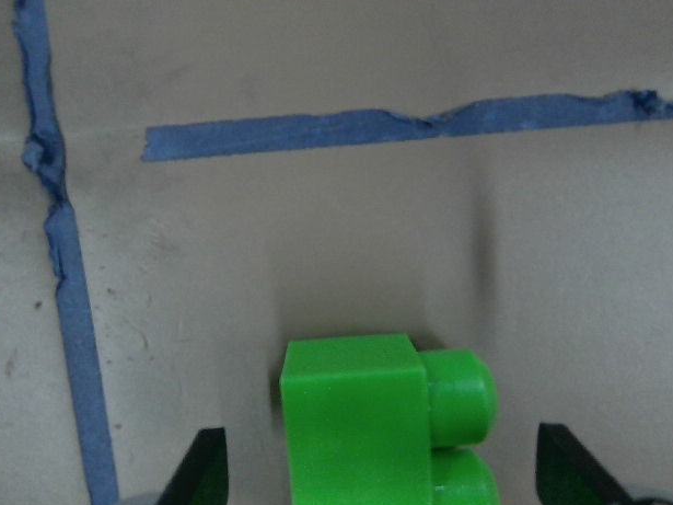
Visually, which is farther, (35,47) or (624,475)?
(624,475)

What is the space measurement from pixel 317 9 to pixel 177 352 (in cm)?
11.2

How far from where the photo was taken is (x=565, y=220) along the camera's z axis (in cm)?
15.6

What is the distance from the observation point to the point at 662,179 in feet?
0.505

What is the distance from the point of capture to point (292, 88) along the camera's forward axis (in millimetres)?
150

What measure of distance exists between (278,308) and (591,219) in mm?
100

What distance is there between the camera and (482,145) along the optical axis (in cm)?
15.2

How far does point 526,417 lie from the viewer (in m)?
0.165

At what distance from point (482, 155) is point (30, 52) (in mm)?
136

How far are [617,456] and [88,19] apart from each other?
0.214 m

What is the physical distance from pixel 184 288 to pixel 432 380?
0.080 m

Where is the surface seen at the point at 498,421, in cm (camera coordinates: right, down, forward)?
(5.3, 5.5, 16.5)

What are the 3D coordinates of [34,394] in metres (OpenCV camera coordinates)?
(-0.097, 0.046, 0.163)

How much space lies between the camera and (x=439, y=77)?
5.89 inches

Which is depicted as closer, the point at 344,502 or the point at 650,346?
the point at 344,502

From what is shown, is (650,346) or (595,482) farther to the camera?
(650,346)

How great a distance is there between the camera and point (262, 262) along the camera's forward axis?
15.7cm

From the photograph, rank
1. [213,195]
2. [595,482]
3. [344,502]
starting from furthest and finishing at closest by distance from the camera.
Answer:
[213,195] > [344,502] > [595,482]

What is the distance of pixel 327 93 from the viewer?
0.150 m

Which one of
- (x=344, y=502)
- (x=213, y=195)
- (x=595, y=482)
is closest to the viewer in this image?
(x=595, y=482)

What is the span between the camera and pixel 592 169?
15.4cm

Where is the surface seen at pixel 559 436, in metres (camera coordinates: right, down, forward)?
(0.059, 0.049, 0.134)

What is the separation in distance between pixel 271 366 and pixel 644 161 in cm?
13.1
